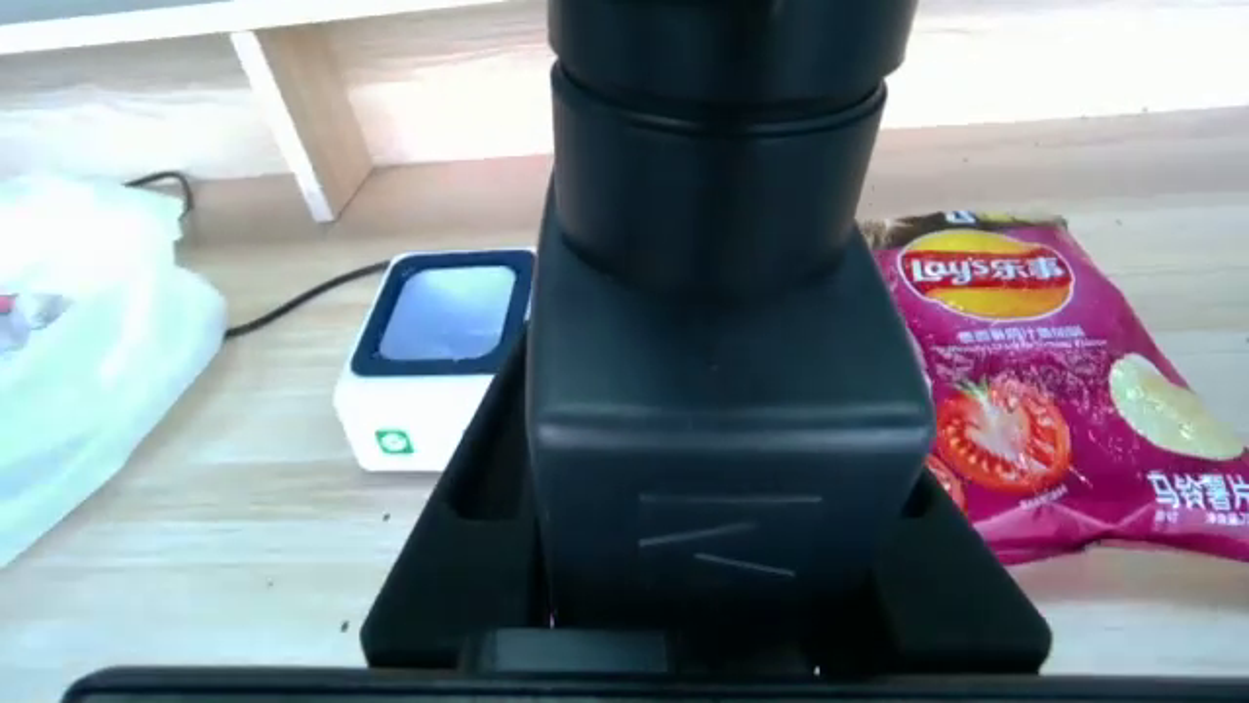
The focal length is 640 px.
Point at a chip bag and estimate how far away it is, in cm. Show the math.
Pixel: (1033, 372)
Edges: (895, 220), (1156, 543)
Apparent size = √((1156 - 895)² + (543 - 220)²) = 415 px
Physical size ≈ 18.3 cm
Depth = focal length × physical size / apparent size = 640 × 18.3 / 415 = 28.2 cm
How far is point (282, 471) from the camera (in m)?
0.313
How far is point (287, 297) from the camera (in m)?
0.442
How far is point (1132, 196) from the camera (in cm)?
42.7
